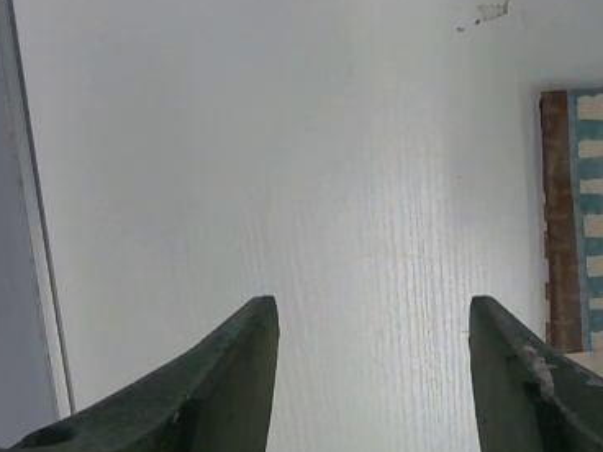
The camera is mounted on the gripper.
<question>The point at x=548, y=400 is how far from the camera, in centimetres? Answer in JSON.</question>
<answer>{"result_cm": 8.2}</answer>
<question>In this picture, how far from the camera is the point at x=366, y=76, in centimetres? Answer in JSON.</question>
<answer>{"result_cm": 32.4}</answer>
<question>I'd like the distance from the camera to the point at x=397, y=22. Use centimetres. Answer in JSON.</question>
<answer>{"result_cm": 31.5}</answer>
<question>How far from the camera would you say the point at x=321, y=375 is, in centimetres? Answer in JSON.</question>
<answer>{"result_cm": 35.7}</answer>
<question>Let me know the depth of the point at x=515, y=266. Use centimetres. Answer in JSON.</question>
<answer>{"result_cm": 31.4}</answer>
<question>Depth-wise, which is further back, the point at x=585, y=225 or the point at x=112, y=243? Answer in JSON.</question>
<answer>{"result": "point at x=112, y=243"}</answer>
